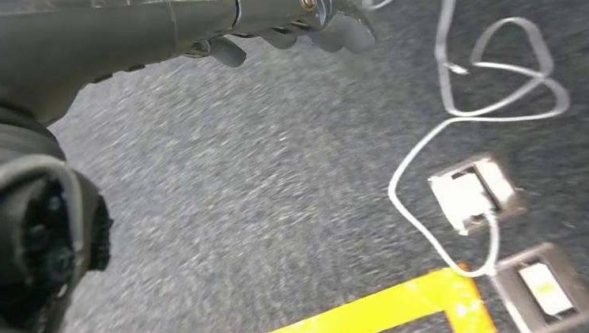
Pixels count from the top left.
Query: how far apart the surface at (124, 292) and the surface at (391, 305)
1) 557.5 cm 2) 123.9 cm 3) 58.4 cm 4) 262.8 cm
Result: 3) 58.4 cm
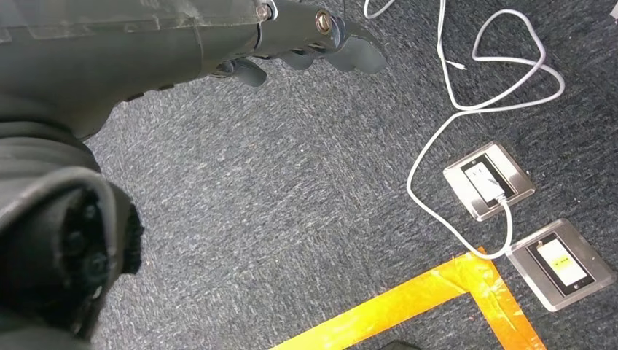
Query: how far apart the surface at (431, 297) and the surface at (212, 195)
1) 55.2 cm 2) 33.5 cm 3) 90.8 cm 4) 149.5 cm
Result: 1) 55.2 cm
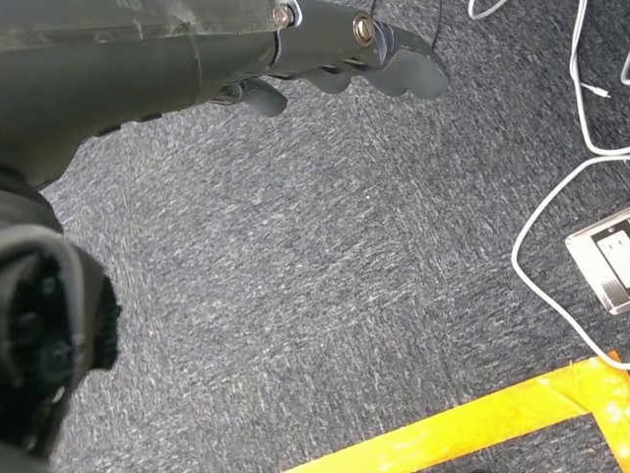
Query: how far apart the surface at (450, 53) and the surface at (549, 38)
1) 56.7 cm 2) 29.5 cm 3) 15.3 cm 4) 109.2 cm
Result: 3) 15.3 cm
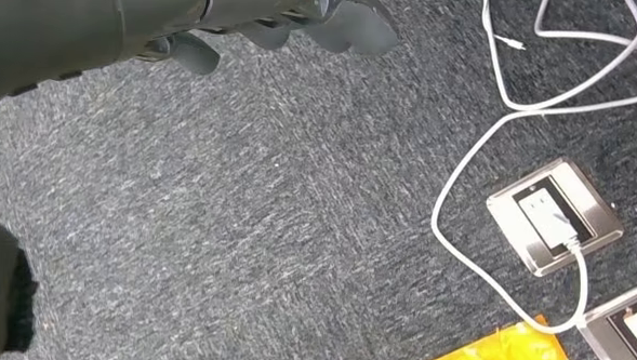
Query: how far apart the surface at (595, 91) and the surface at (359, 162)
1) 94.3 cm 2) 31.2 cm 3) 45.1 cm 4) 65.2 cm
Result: 2) 31.2 cm
